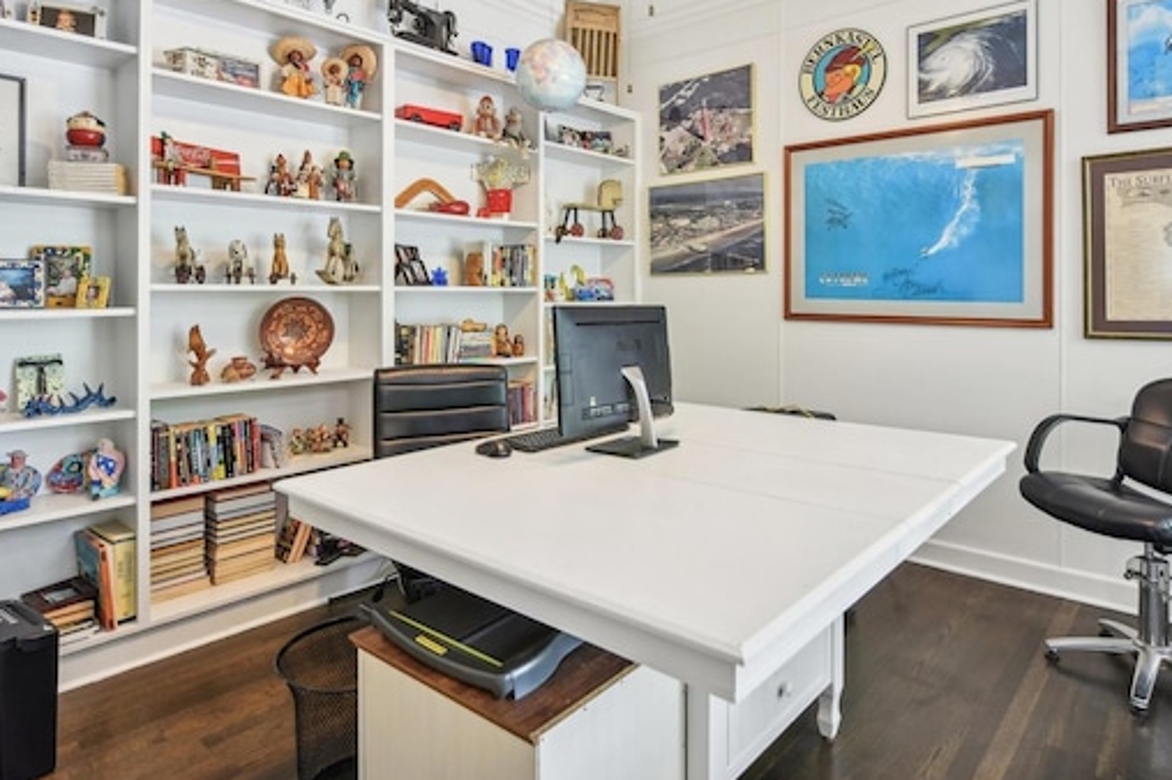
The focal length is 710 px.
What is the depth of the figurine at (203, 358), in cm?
261.3
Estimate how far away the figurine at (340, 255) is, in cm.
297.5
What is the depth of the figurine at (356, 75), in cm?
298.8
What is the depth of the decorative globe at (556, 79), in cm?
273.2
